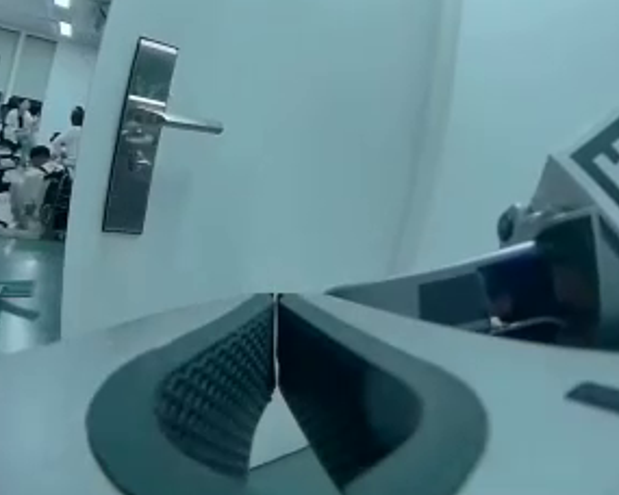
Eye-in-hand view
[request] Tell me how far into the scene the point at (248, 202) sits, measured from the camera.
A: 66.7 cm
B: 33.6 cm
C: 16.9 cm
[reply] A
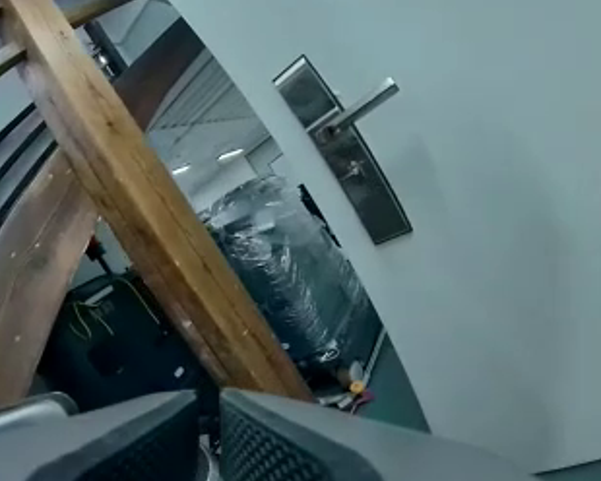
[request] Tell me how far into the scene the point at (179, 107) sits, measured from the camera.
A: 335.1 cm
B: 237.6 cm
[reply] A
